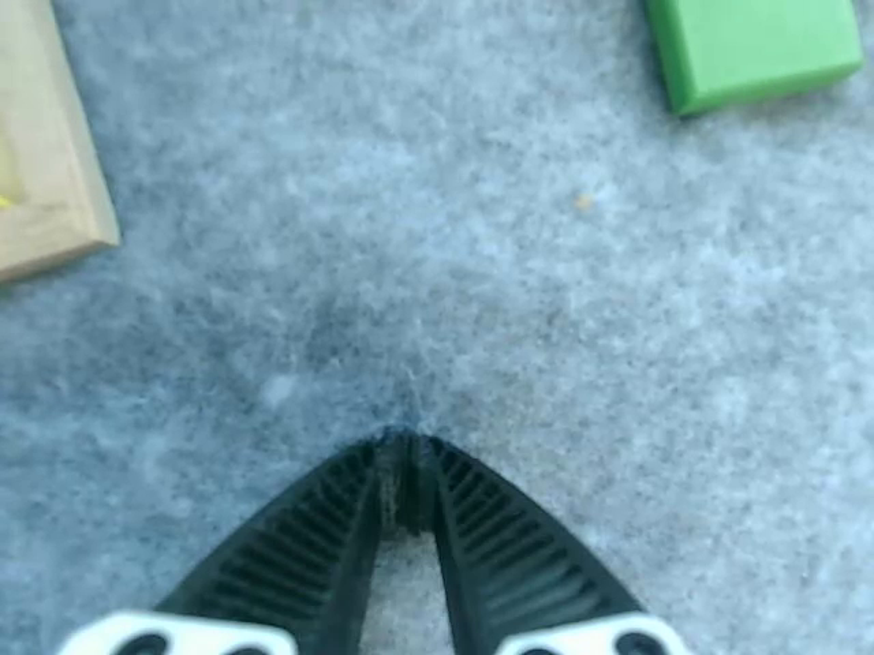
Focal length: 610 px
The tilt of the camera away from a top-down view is 4 degrees.
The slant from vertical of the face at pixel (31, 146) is 86 degrees.
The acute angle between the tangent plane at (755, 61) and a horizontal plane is 1 degree.
